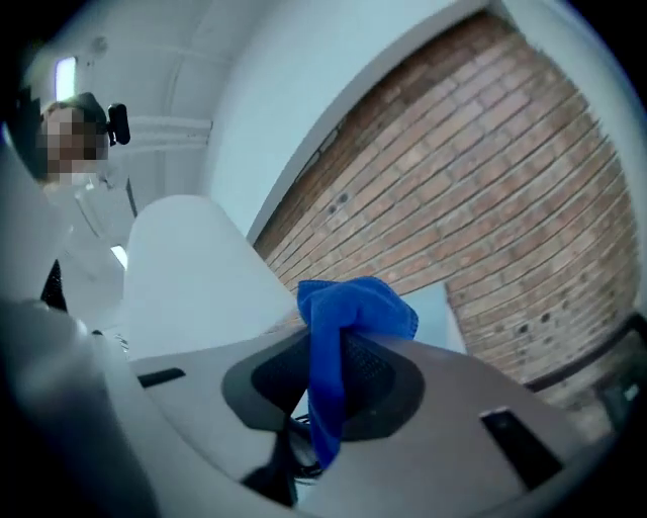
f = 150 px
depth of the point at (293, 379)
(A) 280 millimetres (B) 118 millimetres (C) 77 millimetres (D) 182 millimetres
(C) 77 millimetres
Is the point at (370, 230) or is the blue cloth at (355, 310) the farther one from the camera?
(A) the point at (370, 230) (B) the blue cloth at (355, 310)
(A) the point at (370, 230)
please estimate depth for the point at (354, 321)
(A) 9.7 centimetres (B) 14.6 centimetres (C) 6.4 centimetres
(A) 9.7 centimetres
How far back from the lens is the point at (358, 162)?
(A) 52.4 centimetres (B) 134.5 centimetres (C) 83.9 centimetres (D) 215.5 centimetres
(A) 52.4 centimetres
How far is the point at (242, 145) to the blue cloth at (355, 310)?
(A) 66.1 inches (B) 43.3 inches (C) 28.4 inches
(B) 43.3 inches
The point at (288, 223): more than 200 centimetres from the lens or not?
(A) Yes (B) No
(B) No
